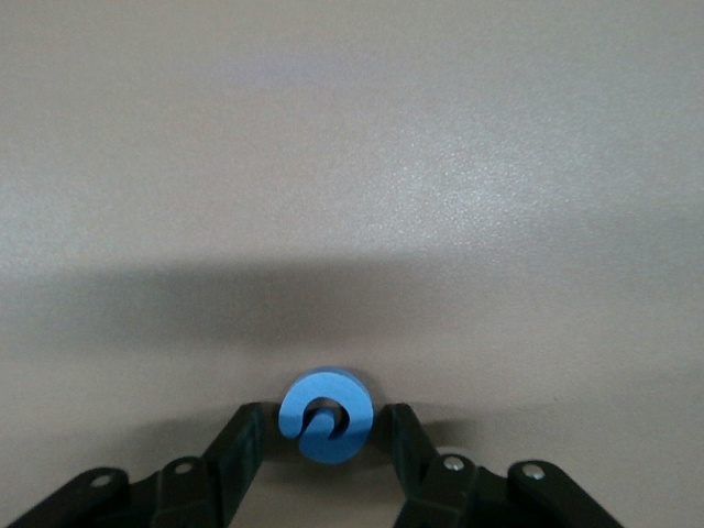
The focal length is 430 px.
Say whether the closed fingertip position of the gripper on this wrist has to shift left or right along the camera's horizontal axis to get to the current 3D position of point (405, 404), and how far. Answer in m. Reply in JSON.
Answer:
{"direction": "right", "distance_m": 0.029}

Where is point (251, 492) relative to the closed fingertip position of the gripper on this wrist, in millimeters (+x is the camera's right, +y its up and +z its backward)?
(-26, -22, 12)

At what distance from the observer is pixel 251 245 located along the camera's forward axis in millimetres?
146

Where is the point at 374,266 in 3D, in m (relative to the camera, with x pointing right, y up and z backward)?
(0.007, 0.000, -0.146)

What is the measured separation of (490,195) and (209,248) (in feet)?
0.320

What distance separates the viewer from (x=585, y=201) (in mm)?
144

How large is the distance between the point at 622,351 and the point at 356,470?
10.2cm

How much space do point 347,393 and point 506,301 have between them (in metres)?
0.063

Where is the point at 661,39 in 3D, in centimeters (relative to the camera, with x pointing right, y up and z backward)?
(10.2, 7.5, -14.0)

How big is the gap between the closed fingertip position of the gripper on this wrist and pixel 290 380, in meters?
0.027

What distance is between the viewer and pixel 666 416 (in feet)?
0.488

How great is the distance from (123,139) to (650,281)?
18.7cm

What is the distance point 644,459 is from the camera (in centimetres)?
14.9

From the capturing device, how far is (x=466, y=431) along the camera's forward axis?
0.149m

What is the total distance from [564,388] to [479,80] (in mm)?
110

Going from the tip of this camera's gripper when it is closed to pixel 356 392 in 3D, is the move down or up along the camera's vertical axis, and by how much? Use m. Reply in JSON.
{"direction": "up", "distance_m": 0.018}

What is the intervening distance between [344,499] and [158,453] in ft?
0.224

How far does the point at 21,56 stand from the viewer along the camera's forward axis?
0.143 metres

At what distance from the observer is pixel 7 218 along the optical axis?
0.478 ft

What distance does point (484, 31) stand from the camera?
14.1 centimetres

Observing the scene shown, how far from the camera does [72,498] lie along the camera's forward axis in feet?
0.325

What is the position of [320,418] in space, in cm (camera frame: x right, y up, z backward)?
(-1.1, -5.1, -14.1)
